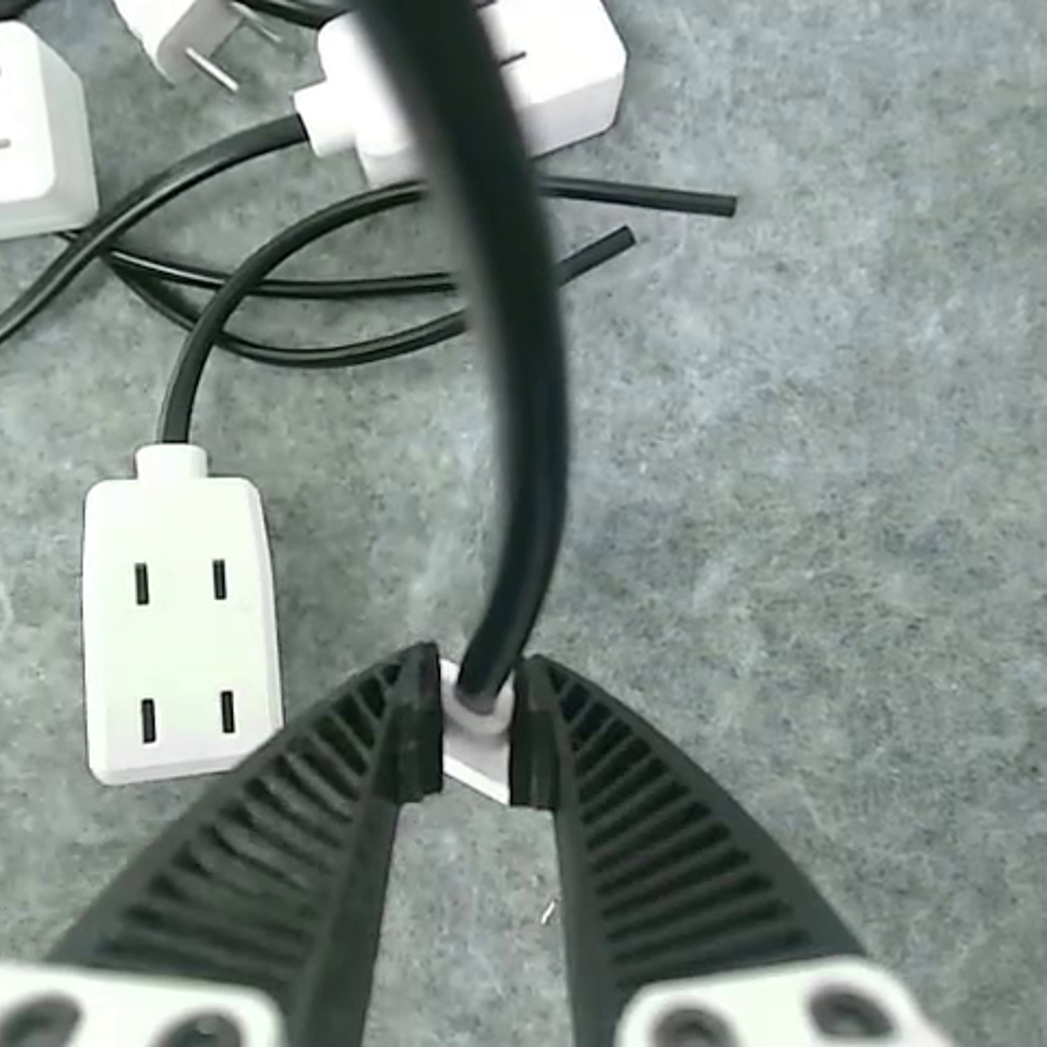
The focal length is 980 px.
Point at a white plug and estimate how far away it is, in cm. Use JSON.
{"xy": [182, 675], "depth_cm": 16.3}
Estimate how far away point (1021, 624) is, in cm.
17.4
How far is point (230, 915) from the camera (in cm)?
8.3
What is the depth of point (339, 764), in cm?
10.2
